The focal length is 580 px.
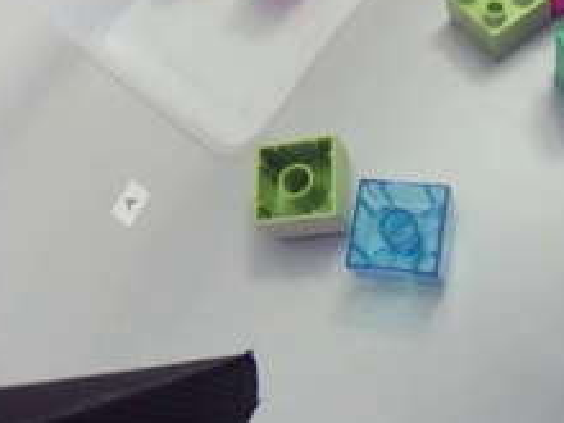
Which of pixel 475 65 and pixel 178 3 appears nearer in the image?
pixel 475 65

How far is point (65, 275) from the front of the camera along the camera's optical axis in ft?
0.892

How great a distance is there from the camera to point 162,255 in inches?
9.90

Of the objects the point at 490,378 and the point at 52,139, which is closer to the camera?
the point at 490,378

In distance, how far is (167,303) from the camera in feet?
0.798

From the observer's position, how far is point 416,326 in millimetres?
199

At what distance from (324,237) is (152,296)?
3.20 inches

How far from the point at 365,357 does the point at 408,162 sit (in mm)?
76

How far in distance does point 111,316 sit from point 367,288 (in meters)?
0.119

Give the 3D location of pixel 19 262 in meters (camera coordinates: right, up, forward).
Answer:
(-0.143, -0.026, 0.289)

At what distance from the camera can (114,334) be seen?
25.0 centimetres

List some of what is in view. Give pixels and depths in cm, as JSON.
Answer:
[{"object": "blue brick", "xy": [401, 229], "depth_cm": 19.1}, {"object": "lime brick", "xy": [301, 185], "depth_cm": 22.1}]

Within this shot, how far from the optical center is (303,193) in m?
0.209

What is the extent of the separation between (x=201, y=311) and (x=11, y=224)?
0.140m

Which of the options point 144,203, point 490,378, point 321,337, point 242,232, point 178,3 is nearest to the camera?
point 490,378

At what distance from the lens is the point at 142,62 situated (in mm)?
296

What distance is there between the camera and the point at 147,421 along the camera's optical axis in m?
0.076

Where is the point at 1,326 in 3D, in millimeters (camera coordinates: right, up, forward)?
(-153, -59, 282)
